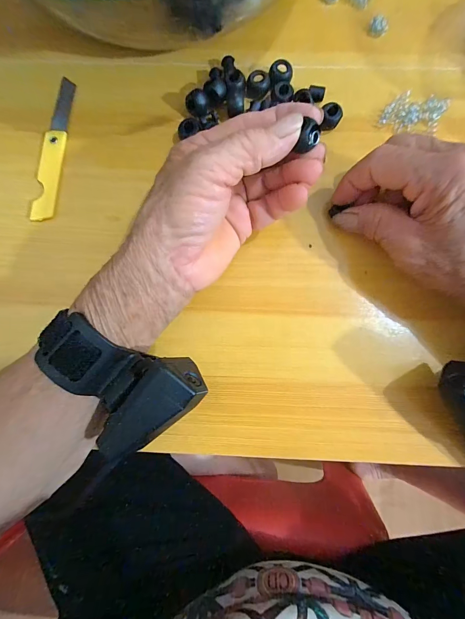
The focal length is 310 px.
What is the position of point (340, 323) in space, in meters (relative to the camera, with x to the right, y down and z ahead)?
(0.078, 0.010, 0.221)

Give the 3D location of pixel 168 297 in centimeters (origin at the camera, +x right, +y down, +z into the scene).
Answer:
(-3.7, -0.7, 17.4)

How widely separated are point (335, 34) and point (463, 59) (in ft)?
0.33

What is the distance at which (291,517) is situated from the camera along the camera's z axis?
40.4 cm

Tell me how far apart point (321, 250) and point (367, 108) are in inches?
4.69

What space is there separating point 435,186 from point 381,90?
133 millimetres

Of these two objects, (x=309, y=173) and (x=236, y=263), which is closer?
(x=309, y=173)

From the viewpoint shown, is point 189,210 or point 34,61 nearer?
point 189,210

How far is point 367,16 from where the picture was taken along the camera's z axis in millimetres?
243

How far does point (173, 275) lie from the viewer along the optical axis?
0.17 m

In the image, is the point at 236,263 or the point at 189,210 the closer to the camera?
the point at 189,210

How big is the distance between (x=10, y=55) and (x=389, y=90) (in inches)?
12.14

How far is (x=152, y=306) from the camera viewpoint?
0.17 m

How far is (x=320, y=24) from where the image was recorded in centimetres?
24.3

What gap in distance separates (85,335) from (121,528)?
0.27 m

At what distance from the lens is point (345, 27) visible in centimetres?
24.3

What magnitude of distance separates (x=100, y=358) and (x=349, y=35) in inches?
12.03

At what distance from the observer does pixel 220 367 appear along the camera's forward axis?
0.739 feet

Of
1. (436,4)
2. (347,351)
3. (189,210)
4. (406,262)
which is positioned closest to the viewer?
(189,210)

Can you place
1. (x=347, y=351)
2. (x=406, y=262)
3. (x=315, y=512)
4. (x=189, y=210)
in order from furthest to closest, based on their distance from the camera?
(x=315, y=512)
(x=347, y=351)
(x=406, y=262)
(x=189, y=210)

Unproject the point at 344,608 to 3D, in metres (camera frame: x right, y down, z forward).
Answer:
(0.088, 0.235, 0.240)

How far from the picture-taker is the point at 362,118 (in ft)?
0.78

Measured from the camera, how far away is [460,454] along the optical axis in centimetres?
20.9
